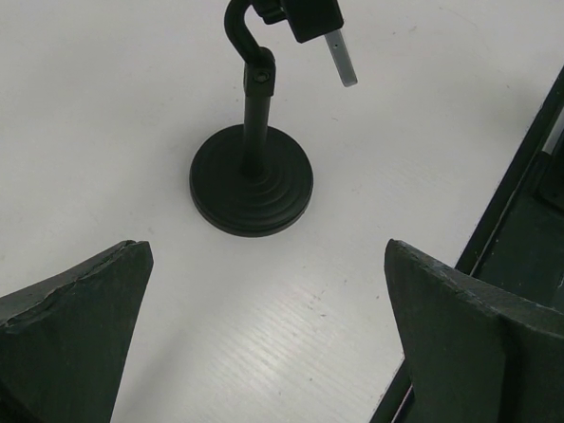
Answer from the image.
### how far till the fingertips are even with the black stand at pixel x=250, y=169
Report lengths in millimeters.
About 166 mm

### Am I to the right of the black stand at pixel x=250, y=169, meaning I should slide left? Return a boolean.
True

